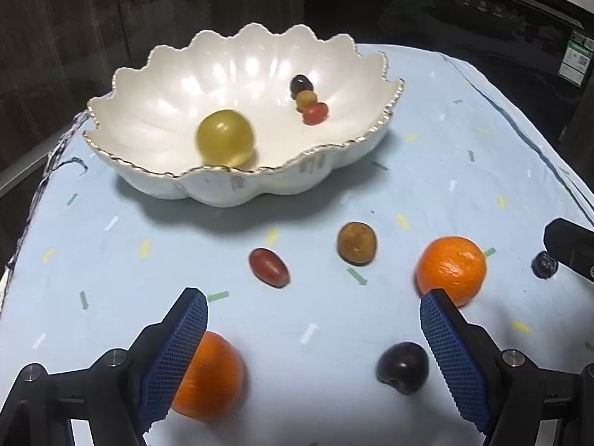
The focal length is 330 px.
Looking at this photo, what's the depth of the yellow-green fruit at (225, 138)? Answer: 23.8 cm
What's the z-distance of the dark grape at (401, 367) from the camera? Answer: 14.6 cm
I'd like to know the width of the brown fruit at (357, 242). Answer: 2.6 cm
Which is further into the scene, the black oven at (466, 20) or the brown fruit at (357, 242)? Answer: The black oven
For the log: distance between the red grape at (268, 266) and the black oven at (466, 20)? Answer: 51.2 cm
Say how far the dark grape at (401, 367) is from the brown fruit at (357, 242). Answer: 8.4 cm
